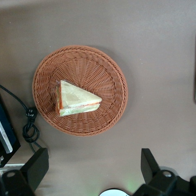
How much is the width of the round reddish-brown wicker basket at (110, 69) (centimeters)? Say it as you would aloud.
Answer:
Twenty-nine centimetres
